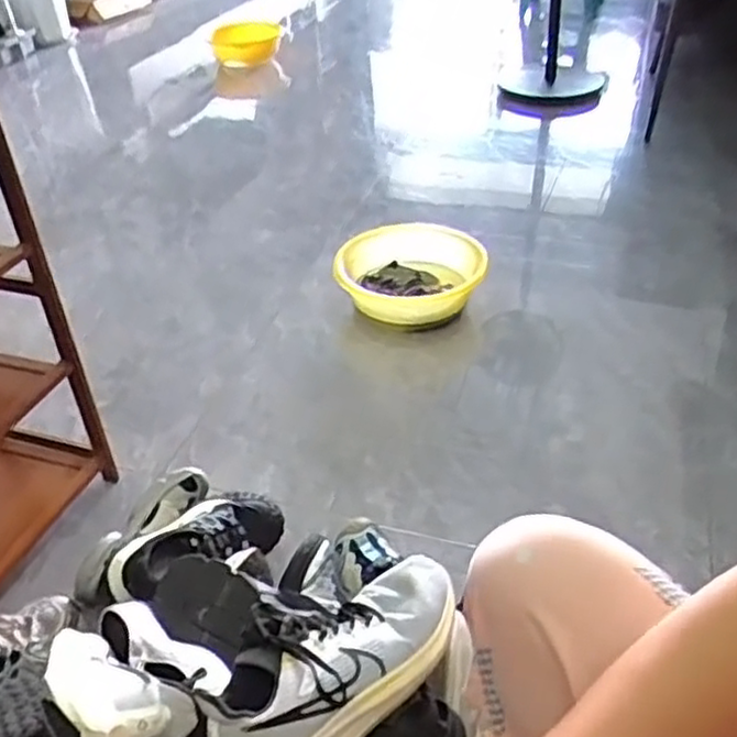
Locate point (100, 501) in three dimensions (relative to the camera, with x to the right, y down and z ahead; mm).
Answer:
(-387, 192, 1114)

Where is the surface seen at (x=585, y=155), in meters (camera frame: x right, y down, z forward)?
(0.698, -0.684, 2.478)

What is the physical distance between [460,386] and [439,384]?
0.132 ft

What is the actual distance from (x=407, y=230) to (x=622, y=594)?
1135 millimetres

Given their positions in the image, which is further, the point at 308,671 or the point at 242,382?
the point at 242,382

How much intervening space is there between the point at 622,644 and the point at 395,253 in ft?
3.741

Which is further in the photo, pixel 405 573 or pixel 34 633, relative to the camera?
pixel 34 633

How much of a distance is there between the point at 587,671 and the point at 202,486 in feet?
2.333

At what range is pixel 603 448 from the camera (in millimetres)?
1162

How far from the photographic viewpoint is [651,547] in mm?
1063

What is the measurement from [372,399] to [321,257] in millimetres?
434

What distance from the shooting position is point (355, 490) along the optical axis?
1102 mm

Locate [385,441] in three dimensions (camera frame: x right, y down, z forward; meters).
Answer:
(0.026, 0.111, 1.169)

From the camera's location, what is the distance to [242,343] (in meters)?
1.407

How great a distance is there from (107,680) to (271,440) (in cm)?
62.1

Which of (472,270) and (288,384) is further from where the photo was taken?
(472,270)

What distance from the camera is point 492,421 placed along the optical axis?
124.1 cm

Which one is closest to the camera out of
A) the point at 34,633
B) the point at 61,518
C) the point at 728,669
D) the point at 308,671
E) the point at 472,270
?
the point at 728,669

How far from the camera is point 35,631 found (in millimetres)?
902

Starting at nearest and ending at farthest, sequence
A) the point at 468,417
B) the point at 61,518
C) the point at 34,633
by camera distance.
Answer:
the point at 34,633 < the point at 61,518 < the point at 468,417

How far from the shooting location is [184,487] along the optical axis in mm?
1043

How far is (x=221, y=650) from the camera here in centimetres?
77.6

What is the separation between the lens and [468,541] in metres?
1.045
